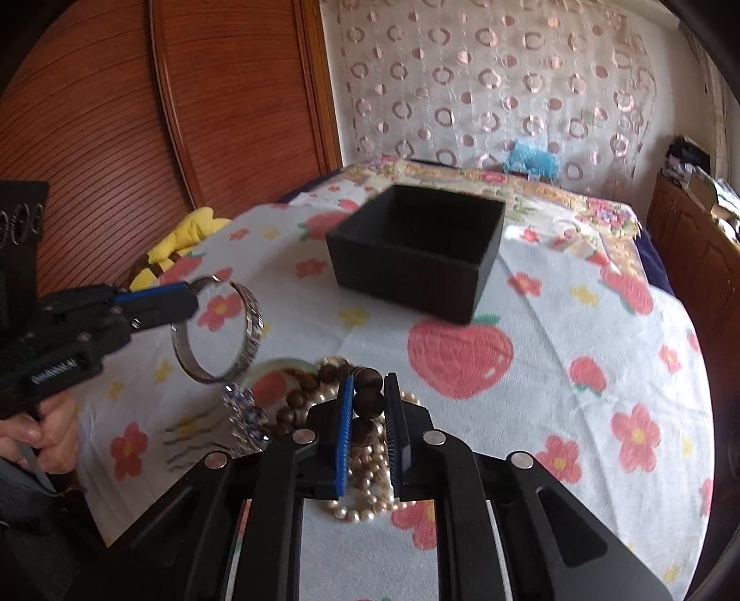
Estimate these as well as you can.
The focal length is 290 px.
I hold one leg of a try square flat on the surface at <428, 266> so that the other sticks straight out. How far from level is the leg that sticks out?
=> approximately 1°
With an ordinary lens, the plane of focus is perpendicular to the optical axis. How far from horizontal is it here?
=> approximately 48°
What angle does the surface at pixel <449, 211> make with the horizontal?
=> approximately 69°
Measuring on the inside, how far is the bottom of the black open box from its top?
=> approximately 0.05 m
